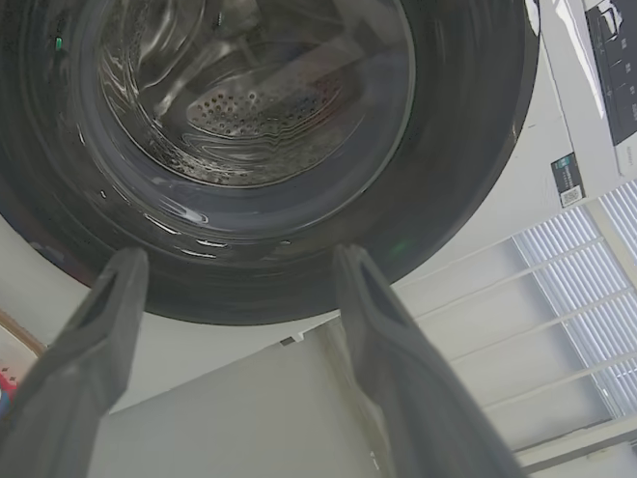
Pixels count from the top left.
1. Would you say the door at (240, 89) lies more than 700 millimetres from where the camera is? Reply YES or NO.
NO
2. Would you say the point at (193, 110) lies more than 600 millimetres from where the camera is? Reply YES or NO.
NO
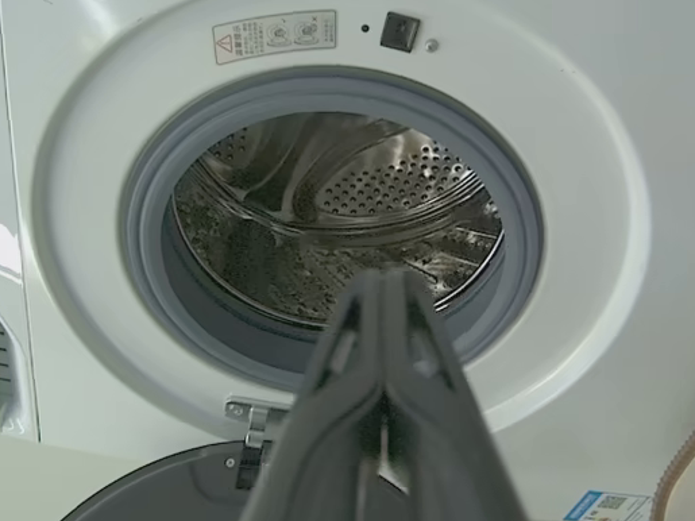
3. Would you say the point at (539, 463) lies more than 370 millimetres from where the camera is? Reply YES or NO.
YES
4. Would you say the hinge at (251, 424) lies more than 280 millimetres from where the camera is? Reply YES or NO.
YES
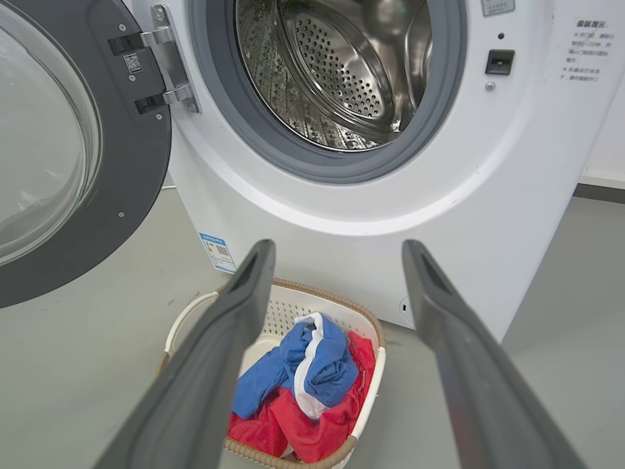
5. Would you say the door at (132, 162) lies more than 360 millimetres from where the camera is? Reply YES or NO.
YES
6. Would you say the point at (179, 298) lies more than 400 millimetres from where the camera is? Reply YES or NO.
YES
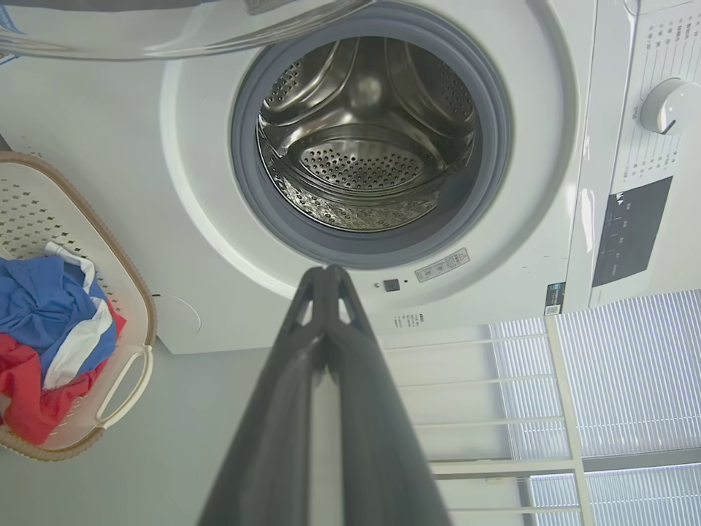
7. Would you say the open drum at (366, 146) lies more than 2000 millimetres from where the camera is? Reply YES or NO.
NO
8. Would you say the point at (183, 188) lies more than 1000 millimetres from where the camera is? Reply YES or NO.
NO
